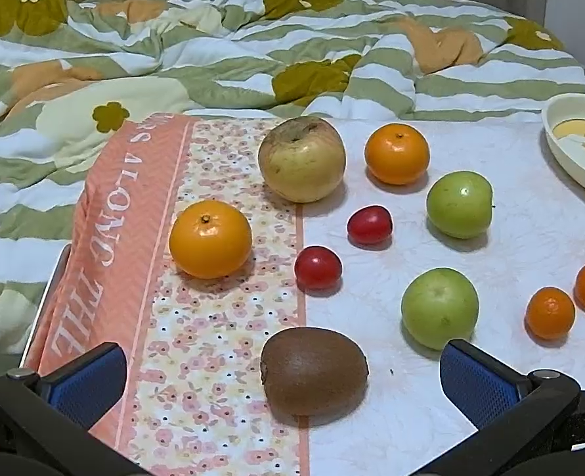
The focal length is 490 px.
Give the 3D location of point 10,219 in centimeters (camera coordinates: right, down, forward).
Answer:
(-43.5, -2.8, 67.0)

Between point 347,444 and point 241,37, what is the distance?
1.028 meters

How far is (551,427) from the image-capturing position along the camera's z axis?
79mm

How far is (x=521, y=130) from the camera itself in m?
0.501

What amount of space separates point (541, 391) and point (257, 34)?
1.118 m

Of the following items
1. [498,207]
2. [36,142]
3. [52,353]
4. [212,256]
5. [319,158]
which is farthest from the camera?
[36,142]

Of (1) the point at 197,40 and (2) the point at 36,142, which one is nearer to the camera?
(2) the point at 36,142

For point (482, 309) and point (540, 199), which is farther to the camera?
point (540, 199)

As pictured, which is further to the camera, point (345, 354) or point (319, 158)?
point (319, 158)

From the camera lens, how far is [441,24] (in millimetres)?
1157

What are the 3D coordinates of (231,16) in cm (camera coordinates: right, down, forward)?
(-15.0, -55.0, 112.7)

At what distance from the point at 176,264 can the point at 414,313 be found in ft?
0.548

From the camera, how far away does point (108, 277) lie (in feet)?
1.171

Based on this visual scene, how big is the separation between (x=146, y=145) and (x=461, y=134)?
1.067ft

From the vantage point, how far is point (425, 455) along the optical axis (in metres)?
0.263

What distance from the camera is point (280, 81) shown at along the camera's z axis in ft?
2.935

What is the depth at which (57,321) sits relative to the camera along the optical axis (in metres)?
0.285

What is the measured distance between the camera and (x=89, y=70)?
0.913 m

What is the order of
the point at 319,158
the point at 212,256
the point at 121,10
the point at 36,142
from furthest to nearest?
the point at 121,10 > the point at 36,142 > the point at 319,158 > the point at 212,256

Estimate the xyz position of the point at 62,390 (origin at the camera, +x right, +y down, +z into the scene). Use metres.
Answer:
(-0.055, 0.037, 0.104)

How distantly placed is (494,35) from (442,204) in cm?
95.4

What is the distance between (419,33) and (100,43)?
28.00 inches

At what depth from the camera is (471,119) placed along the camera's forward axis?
0.857 metres
